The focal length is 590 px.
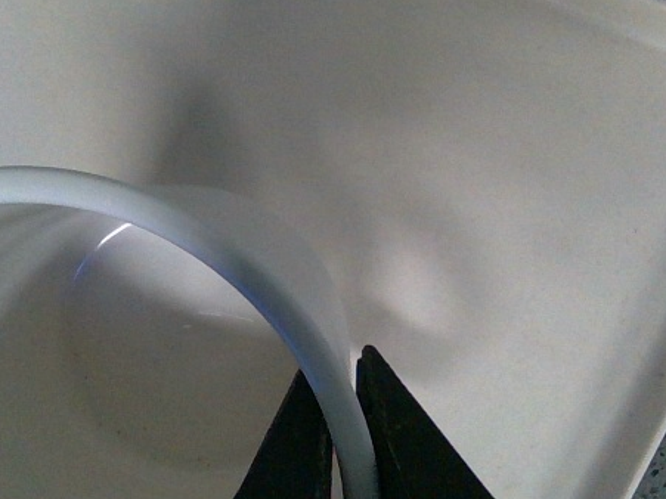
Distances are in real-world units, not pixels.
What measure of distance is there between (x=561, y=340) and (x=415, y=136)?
0.078m

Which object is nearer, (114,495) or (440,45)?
(114,495)

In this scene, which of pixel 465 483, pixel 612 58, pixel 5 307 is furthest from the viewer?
pixel 612 58

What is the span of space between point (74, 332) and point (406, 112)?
123mm

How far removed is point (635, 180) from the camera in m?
0.185

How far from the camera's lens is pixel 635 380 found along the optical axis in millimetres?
184

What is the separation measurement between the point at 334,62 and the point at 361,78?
10 mm

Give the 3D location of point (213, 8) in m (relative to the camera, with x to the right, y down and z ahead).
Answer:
(-0.041, -0.082, 0.196)

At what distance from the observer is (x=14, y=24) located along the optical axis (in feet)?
0.663

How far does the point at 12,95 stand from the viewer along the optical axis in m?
0.202

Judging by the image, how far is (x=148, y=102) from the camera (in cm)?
19.8

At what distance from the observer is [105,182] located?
0.234ft

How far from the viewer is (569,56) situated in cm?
18.6

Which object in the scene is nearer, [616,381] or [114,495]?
[114,495]

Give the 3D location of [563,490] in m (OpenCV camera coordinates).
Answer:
(0.071, 0.075, 0.188)

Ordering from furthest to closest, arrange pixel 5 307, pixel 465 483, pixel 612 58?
1. pixel 612 58
2. pixel 5 307
3. pixel 465 483

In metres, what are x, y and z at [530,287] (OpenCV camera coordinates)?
(0.061, 0.012, 0.188)

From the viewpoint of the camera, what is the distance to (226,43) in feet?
0.642

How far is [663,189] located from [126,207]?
171 mm

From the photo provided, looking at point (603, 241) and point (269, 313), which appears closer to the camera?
point (269, 313)

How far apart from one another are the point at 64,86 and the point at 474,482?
7.54 inches

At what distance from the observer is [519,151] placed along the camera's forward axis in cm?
18.8

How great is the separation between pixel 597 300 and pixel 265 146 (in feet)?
0.379
